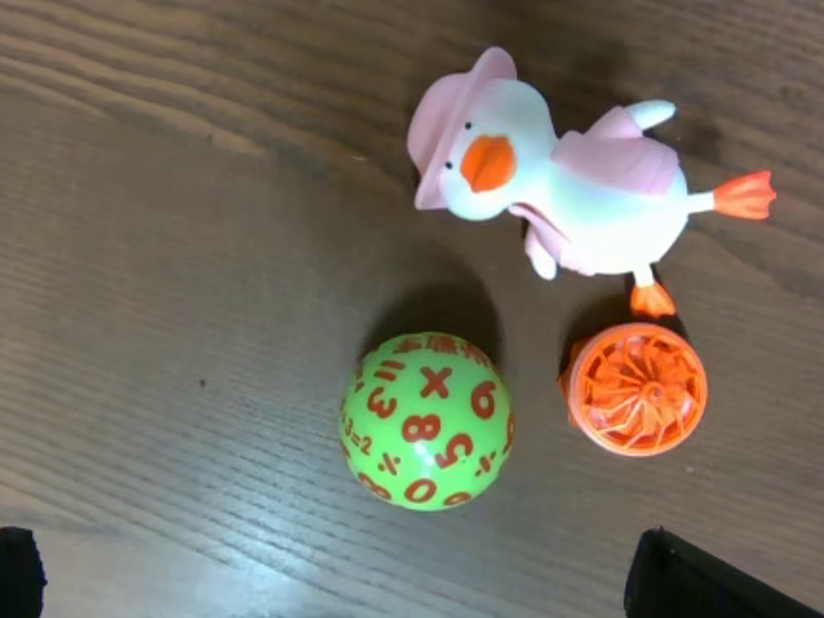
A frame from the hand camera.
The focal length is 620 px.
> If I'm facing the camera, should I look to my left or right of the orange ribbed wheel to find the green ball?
right
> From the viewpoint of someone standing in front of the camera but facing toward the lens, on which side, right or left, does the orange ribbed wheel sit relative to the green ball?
left
